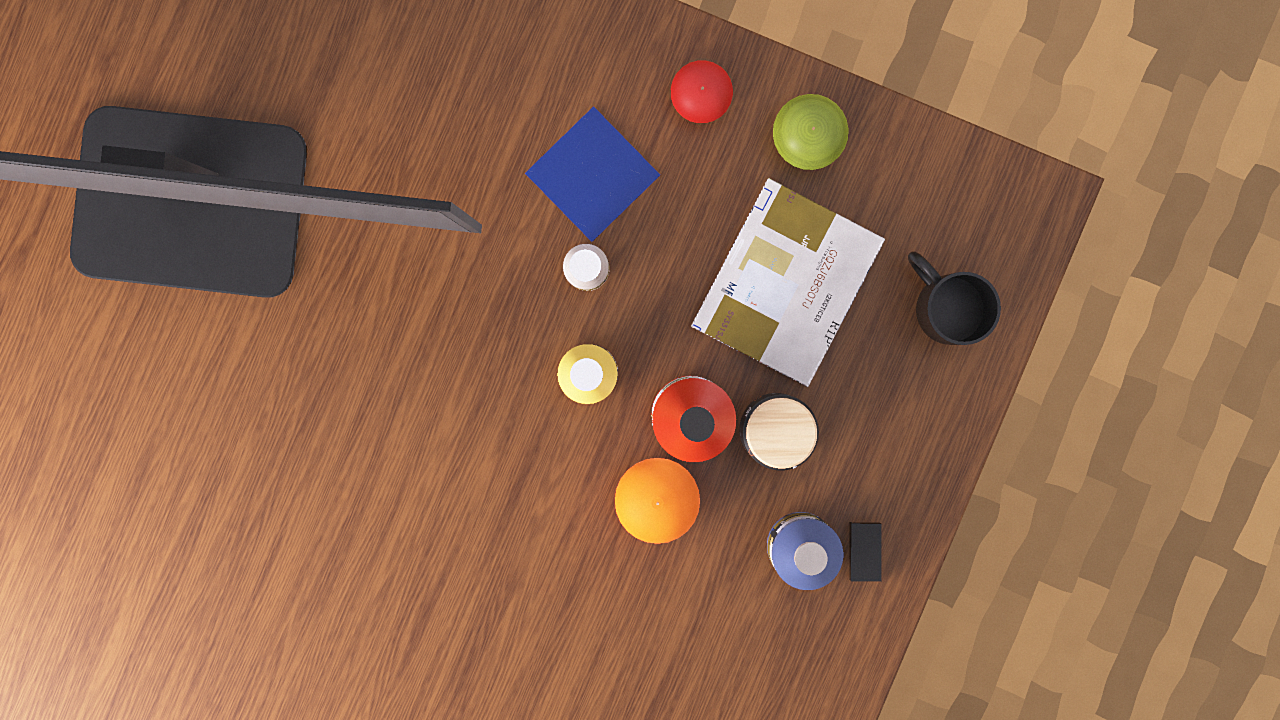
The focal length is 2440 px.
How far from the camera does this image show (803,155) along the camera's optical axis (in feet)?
7.686

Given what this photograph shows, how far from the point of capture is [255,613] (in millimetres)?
2404

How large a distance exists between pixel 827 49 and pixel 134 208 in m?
1.067

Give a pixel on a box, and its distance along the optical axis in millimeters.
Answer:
[788, 282], 2375 millimeters

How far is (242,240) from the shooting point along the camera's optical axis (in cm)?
239.2

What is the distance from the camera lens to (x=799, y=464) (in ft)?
7.595

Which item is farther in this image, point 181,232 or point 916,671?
point 916,671

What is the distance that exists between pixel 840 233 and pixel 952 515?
299mm

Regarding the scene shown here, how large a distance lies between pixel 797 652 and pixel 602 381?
35.1 centimetres

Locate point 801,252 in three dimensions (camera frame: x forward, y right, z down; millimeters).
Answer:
(2375, 157, -105)

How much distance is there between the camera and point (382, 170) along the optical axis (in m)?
2.401

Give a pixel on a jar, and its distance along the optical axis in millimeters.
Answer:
[779,431], 2296 millimeters

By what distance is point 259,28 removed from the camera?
2.400 metres

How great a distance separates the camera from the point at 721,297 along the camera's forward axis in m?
2.375

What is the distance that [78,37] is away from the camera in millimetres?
2400

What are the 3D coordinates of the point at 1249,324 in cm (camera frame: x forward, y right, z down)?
(312.7, 78.0, -4.5)

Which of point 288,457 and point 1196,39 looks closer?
point 288,457

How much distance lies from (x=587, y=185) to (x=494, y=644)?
18.14 inches

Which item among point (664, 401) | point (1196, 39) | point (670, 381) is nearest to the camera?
point (664, 401)
